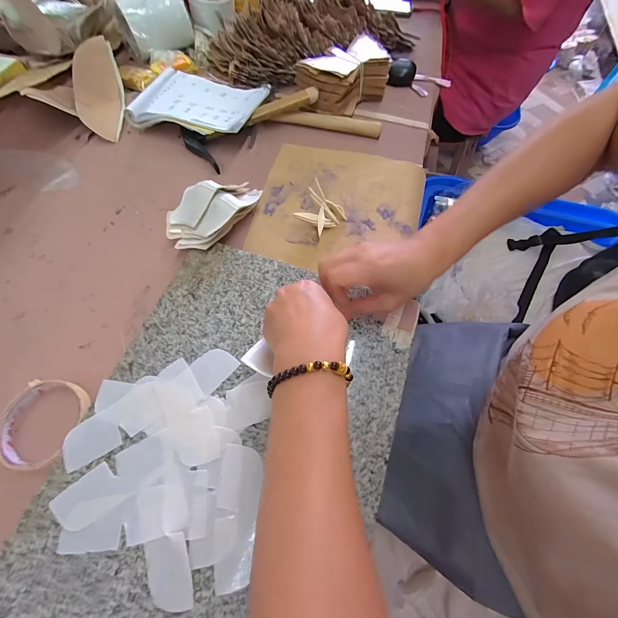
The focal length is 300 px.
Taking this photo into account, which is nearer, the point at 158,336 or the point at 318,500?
the point at 318,500

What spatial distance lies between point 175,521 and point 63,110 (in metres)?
0.600

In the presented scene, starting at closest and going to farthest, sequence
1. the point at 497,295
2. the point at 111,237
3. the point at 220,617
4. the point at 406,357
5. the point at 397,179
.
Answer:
the point at 220,617 < the point at 406,357 < the point at 111,237 < the point at 397,179 < the point at 497,295

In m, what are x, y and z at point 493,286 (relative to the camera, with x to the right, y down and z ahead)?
(0.379, -0.045, 0.611)

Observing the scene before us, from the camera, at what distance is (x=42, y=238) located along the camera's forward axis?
1.367ft

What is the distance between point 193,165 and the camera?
48.9cm

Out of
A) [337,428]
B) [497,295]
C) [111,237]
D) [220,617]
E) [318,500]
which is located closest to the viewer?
[318,500]

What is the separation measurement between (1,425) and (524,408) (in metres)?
0.485

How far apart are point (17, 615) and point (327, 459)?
292mm

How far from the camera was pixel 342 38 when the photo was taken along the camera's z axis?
55.6 cm

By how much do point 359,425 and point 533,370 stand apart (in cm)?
15.8

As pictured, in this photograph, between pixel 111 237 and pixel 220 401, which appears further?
pixel 111 237

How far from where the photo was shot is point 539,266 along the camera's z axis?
28.43 inches

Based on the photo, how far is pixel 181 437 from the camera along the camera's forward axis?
11.39 inches

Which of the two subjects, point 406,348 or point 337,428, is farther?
point 406,348

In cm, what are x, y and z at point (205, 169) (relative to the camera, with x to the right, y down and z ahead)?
(-17.0, -22.9, 48.6)

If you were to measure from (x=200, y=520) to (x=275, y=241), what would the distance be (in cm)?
33.1

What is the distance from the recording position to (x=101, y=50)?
492mm

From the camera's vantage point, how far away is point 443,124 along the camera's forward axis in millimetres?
904

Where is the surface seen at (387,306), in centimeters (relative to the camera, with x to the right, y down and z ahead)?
(7.9, -0.2, 29.7)

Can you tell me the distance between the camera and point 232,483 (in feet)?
0.901

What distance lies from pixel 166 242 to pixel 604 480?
18.92 inches

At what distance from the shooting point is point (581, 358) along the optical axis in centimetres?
18.9
